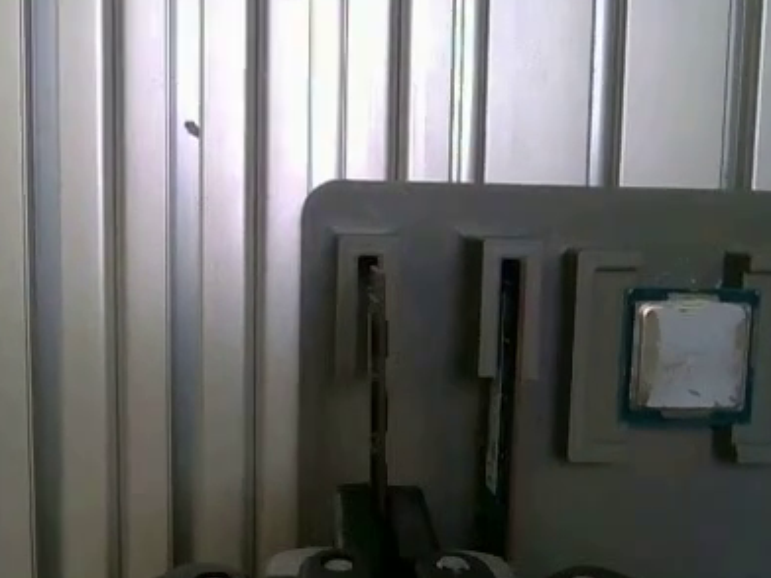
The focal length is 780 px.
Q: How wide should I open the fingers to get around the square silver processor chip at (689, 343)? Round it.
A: 3 cm
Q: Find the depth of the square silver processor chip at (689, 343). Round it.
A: 21 cm
